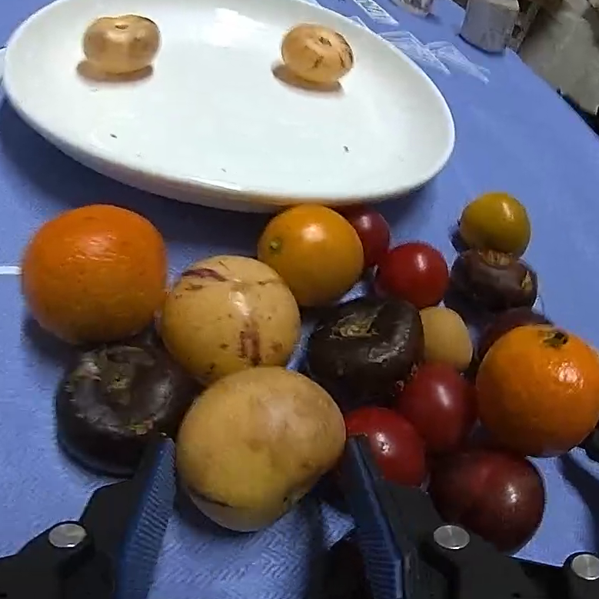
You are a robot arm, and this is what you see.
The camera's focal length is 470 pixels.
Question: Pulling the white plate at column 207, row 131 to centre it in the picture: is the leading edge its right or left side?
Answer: Right.

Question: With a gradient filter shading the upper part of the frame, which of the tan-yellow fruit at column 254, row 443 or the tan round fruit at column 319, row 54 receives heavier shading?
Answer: The tan round fruit.

